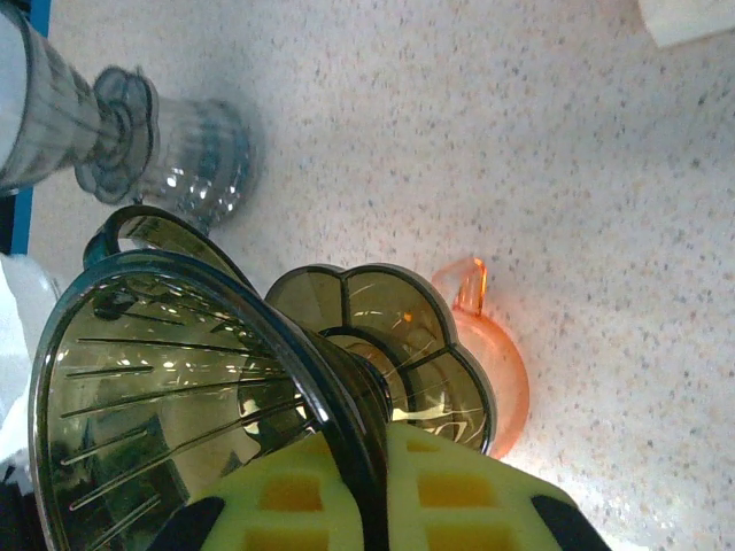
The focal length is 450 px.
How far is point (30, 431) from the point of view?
0.374 feet

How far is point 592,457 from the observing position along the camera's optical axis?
0.802 feet

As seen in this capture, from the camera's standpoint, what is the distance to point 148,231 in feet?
0.406

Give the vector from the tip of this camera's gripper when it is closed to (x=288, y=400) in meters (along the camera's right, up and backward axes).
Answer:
(-0.028, -0.005, -0.054)

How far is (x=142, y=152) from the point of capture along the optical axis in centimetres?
29.7

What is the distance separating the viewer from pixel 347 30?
334 millimetres

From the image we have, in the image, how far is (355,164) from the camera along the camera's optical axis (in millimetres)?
328

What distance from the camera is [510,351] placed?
260 mm

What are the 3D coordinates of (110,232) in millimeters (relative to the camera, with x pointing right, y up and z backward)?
(-64, 12, -110)

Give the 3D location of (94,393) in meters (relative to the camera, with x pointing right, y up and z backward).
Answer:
(-0.076, -0.031, -0.123)

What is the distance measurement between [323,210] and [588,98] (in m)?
0.189

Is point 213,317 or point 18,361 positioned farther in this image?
point 18,361

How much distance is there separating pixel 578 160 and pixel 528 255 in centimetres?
5.9

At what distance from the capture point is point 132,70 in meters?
0.476

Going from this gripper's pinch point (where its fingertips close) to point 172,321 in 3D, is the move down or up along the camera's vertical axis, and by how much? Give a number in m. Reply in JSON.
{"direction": "up", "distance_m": 0.023}

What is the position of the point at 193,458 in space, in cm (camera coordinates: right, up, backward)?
(-5.5, -5.6, -13.9)

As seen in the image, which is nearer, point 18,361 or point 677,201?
point 18,361

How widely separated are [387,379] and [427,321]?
0.022m

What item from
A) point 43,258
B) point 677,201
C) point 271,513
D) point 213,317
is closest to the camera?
point 271,513

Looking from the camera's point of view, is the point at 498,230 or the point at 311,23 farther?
the point at 311,23

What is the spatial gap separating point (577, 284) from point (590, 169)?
64mm

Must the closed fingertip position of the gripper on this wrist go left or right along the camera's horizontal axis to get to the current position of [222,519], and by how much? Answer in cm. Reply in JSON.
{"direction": "left", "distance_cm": 2.0}

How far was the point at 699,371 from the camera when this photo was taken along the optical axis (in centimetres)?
22.1

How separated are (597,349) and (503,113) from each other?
14.9 cm

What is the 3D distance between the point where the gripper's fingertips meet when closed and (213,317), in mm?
62

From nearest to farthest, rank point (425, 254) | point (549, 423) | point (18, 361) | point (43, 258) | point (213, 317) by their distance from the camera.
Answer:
point (213, 317) → point (18, 361) → point (549, 423) → point (425, 254) → point (43, 258)

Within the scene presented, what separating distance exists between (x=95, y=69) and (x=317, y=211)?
37.6cm
